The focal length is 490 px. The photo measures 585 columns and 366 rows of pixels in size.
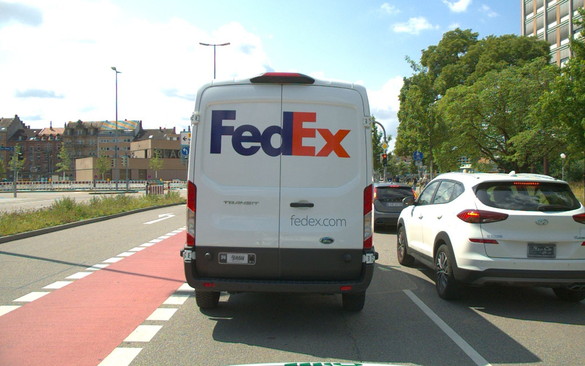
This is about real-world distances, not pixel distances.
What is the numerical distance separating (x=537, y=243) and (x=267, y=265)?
3.26 m

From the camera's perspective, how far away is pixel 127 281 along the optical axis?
24.0 ft

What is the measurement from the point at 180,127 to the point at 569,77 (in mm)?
23800

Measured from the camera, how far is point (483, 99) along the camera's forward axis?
99.1 feet

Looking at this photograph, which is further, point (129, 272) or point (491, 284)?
point (129, 272)

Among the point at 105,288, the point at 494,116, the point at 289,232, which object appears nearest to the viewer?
the point at 289,232

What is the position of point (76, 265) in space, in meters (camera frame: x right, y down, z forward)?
(-3.87, 1.43, 8.61)

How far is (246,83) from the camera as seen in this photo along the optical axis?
504 cm

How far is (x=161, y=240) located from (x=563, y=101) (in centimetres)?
1511

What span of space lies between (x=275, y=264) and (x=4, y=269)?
5785 mm

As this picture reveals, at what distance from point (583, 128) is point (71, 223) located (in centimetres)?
1777

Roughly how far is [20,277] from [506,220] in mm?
6903

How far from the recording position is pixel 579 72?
17848 millimetres

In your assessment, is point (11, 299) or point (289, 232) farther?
point (11, 299)

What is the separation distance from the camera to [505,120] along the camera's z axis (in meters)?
31.9

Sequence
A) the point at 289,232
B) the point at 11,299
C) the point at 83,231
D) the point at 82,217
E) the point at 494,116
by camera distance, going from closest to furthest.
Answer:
the point at 289,232 → the point at 11,299 → the point at 83,231 → the point at 82,217 → the point at 494,116

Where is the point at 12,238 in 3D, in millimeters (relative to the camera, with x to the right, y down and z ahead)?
(-6547, 1292, 11311)

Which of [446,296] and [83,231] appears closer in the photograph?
[446,296]

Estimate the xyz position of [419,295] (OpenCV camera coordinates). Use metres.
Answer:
(1.69, 1.52, 6.80)

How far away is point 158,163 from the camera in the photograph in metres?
73.6

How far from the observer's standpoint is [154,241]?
11.9 meters

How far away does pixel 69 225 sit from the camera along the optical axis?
14206mm

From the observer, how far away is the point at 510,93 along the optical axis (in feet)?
96.3
